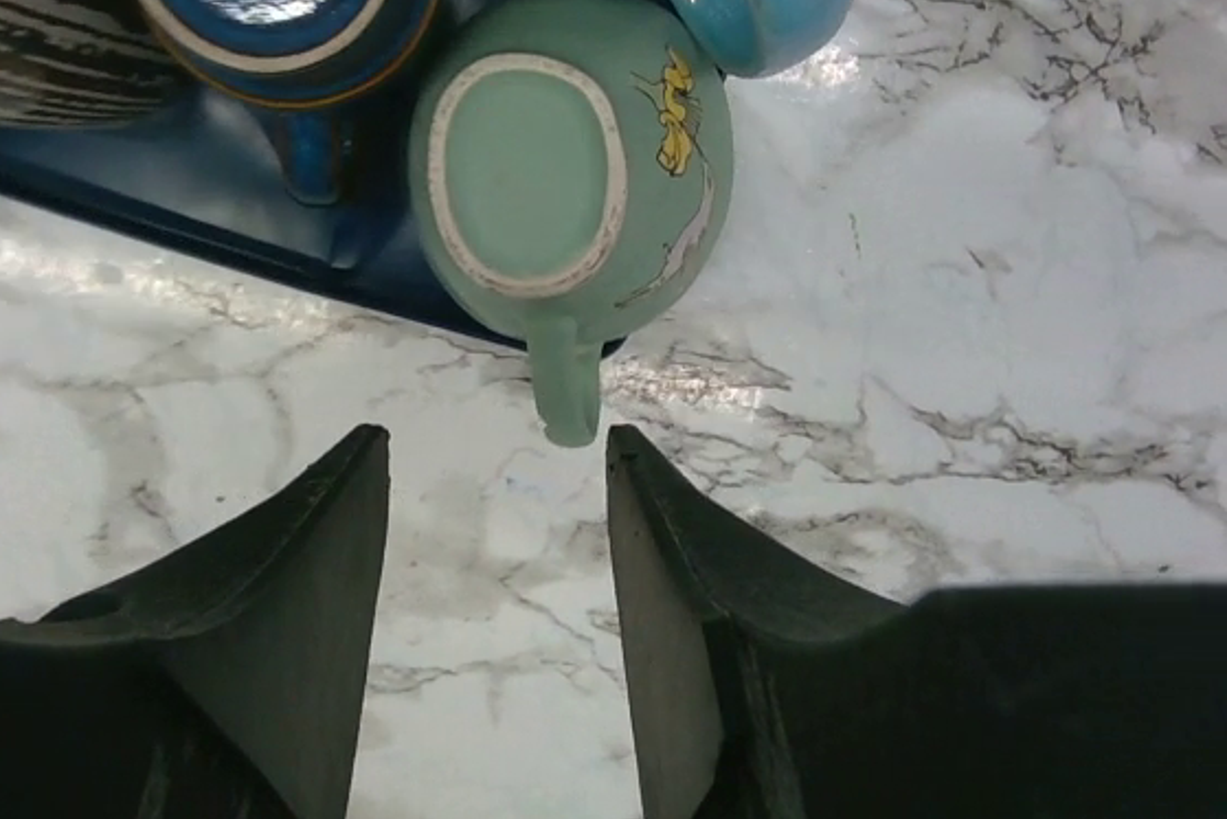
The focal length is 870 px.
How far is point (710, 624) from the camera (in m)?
0.066
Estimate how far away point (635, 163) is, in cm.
17.5
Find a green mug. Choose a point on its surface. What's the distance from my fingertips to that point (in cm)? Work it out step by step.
Where the fingertips would meet: at (495, 446), depth ~ 14.9 cm
Green mug: at (571, 167), depth ~ 17.3 cm
Ahead = object depth - fingertip depth = 17.3 - 14.9 = 2.4 cm
Right of the fingertips ~ 1.4 cm
Down from the fingertips ~ -5.3 cm
Distance = sqrt(ahead**2 + right**2 + down**2) = sqrt(2.4**2 + 1.4**2 + (-5.3)**2) = 6.0 cm
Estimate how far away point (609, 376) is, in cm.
26.1
